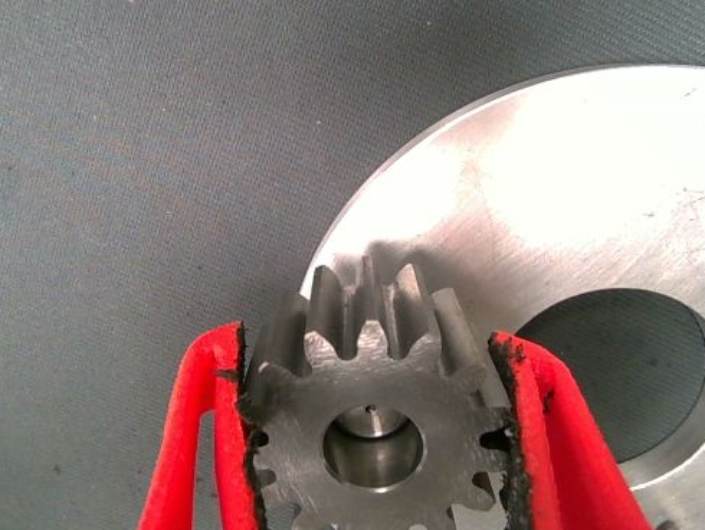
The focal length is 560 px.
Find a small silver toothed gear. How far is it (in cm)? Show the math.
Location: (379, 393)
Edges: (249, 411), (506, 399)
Apparent size = √((506 − 249)² + (411 − 399)²) = 257 px
Actual size ≈ 3.7 cm
Depth = focal length × actual size ÷ apparent size = 560 × 3.7 ÷ 257 = 8.1 cm
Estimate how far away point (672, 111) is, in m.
0.10
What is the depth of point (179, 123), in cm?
11.6
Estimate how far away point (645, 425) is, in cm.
13.0
